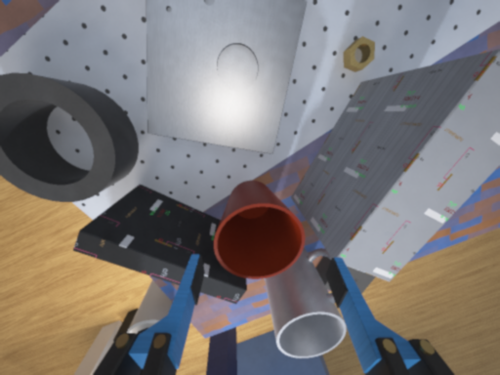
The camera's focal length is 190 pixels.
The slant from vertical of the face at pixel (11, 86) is 90 deg.
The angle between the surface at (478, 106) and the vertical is 90 deg.
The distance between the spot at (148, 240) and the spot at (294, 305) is 6 inches.
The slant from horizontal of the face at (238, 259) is 82 deg.
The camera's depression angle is 68 deg.
